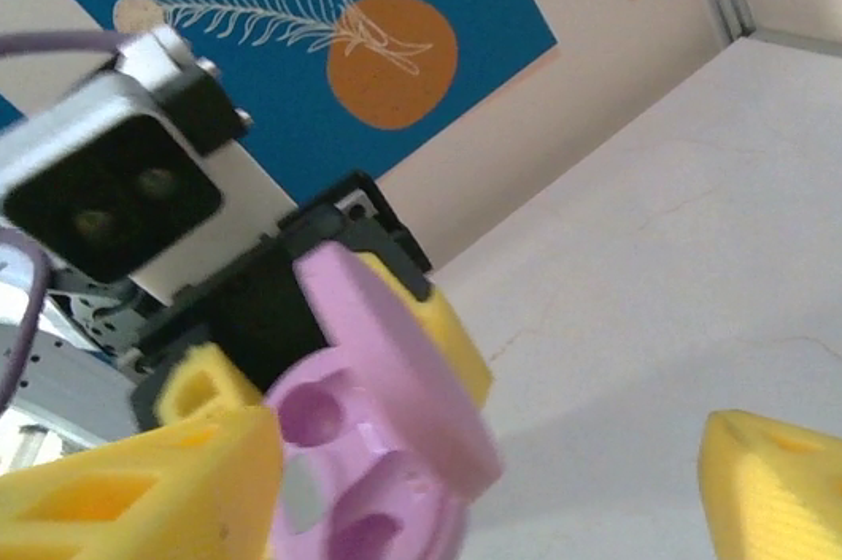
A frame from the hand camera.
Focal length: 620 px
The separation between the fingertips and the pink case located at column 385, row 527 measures 4.0 cm.
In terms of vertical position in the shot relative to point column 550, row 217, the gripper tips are further down.
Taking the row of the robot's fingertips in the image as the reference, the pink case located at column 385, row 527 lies below it.
